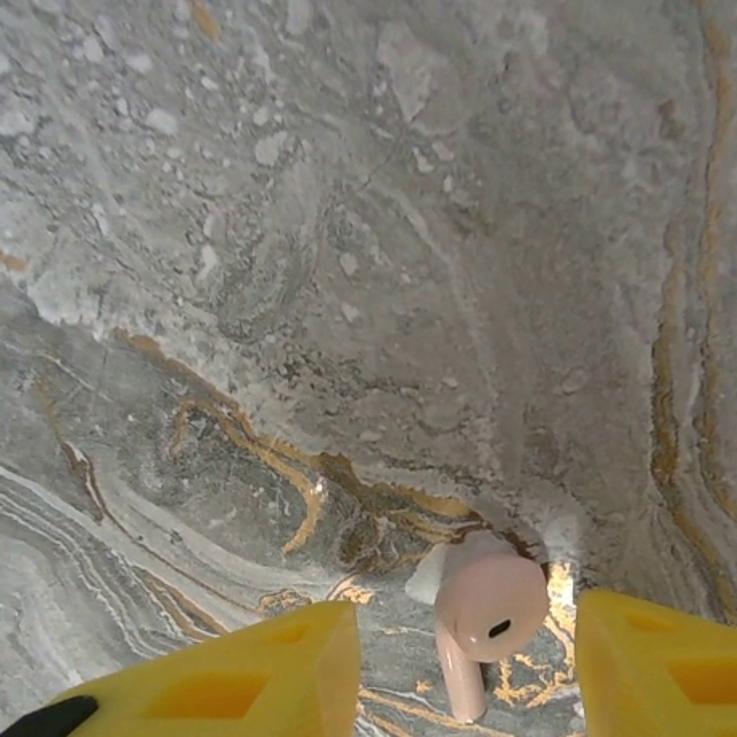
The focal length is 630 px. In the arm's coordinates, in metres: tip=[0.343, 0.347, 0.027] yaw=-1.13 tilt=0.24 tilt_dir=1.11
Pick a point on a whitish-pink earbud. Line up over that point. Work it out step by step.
Whitish-pink earbud: at (491, 602)
Where the gripper would land: (466, 624)
Gap right in the picture ≈ 0.004 m
Gap up in the picture ≈ 0.004 m
Picture right, in the arm's axes = (cos(yaw), sin(yaw)) = (cos(-1.13), sin(-1.13)) = (0.427, -0.904)
Picture up, in the arm's axes = (-sin(yaw), cos(yaw)) = (0.904, 0.427)
Move = gap right × picture right + gap up × picture up = 0.004 × (0.427, -0.904) + 0.004 × (0.904, 0.427) = (0.005, -0.002) m
Target = tip + move = (0.343, 0.347) + (0.005, -0.002) = (0.348, 0.345) m
Length of the move = √(0.005² + (-0.002)²) = 0.005 m
Lined up before the move (within 0.02 m)? 0.005 < 0.02, so yes
